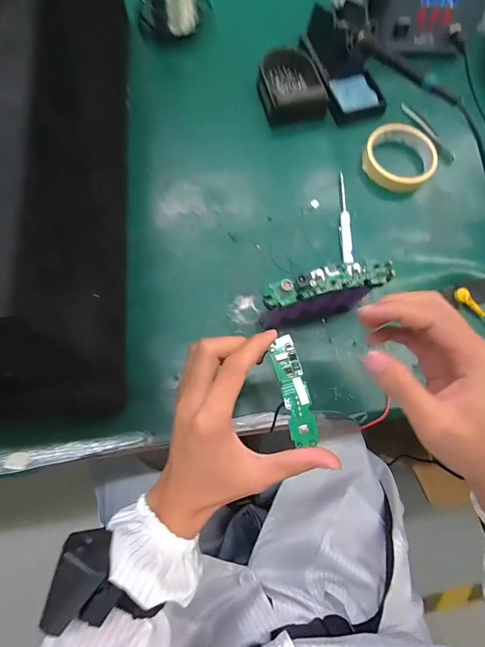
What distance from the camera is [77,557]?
22.6 cm

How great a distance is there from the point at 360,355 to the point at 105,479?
36.0 cm

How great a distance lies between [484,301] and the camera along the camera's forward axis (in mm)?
402

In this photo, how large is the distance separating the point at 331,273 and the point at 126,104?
35.6 centimetres

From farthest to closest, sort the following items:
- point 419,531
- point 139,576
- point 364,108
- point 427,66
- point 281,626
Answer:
point 419,531 > point 427,66 > point 364,108 > point 281,626 > point 139,576

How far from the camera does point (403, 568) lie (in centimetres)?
43.4

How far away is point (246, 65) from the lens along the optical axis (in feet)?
1.700

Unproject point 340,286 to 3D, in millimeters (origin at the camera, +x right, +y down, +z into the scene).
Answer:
(87, -33, 308)

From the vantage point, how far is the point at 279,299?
0.300m

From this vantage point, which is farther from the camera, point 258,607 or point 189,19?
point 189,19

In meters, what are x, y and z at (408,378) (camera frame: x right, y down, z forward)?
(0.105, 0.035, 0.221)

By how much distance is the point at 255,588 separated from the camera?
0.386m

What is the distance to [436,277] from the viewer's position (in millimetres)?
401

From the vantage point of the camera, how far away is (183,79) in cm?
51.8

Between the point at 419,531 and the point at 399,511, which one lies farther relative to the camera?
the point at 419,531

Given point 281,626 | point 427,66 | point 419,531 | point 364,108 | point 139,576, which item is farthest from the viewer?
point 419,531

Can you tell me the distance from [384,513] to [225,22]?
723 millimetres

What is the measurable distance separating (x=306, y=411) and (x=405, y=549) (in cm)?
34.2

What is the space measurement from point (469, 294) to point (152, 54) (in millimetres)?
546

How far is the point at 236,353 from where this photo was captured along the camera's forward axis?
25.4 centimetres

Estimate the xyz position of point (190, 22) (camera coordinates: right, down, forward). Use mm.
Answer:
(-75, -432, 495)

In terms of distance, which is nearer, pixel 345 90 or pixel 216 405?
pixel 216 405

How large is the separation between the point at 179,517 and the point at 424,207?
17.15 inches
